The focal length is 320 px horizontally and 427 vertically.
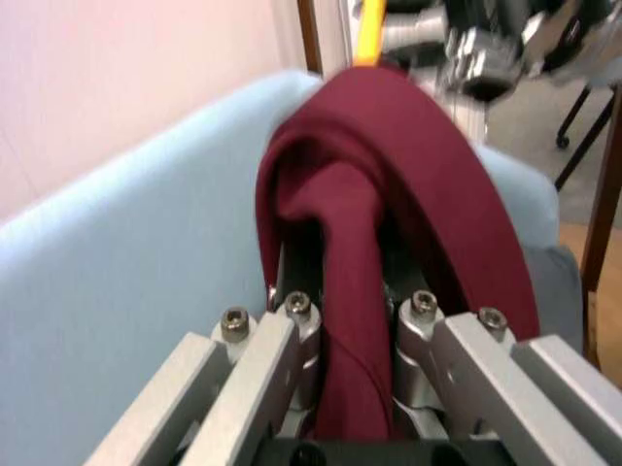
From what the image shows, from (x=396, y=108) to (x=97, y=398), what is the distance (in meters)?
0.607

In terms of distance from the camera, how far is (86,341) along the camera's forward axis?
1.677ft

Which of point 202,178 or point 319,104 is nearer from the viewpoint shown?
point 319,104

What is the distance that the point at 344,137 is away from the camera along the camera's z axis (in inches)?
4.68

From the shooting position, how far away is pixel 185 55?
0.769 metres

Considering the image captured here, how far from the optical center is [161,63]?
727 millimetres

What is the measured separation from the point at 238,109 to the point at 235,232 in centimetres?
19.4

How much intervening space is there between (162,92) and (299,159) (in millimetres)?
726

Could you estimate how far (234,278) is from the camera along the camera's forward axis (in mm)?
719

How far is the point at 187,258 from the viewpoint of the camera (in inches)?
24.92

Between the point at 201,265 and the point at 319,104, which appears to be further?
the point at 201,265

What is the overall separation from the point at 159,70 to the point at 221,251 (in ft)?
1.149

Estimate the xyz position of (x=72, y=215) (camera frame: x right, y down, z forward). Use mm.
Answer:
(-379, -23, 506)

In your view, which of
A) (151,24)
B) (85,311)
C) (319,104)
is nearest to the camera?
(319,104)

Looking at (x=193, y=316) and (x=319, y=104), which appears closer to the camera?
(x=319, y=104)

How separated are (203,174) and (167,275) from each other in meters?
0.162

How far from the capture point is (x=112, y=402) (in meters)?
0.540

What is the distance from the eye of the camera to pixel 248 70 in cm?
91.4

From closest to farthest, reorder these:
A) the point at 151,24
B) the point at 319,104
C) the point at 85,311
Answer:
the point at 319,104 < the point at 85,311 < the point at 151,24

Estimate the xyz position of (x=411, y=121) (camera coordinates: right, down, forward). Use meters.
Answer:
(0.039, -0.031, 0.117)

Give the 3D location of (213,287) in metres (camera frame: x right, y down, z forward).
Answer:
(-0.205, 0.087, 0.686)

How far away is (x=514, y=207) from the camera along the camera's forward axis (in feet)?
2.184

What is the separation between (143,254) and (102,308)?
9.1 cm
